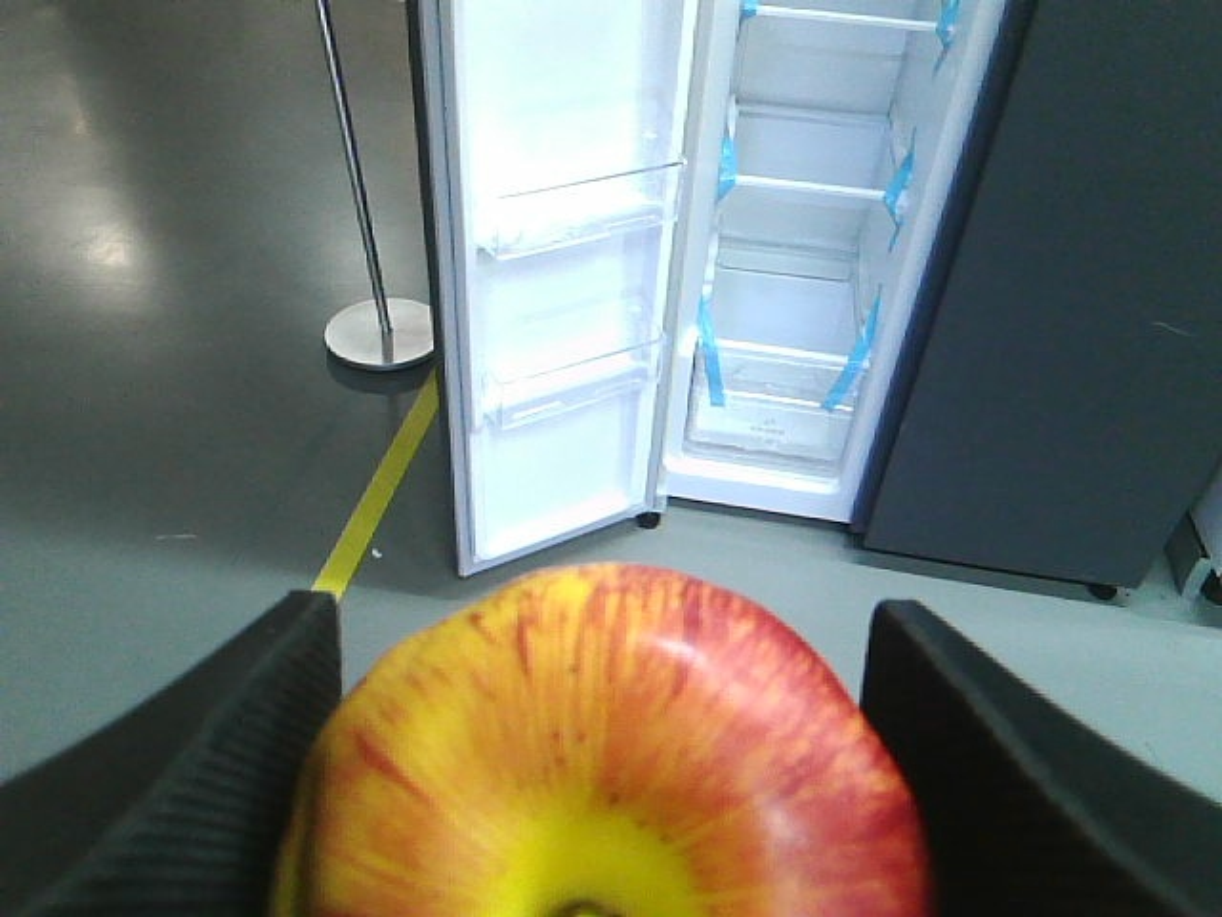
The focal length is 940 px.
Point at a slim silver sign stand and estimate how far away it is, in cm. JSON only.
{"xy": [379, 333], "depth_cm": 216.7}
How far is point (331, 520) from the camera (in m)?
1.737
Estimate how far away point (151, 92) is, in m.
3.352
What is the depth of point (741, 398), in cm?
167.9
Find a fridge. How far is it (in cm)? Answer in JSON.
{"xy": [690, 199], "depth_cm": 132.6}
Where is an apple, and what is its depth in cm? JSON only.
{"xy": [608, 740], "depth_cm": 9.0}
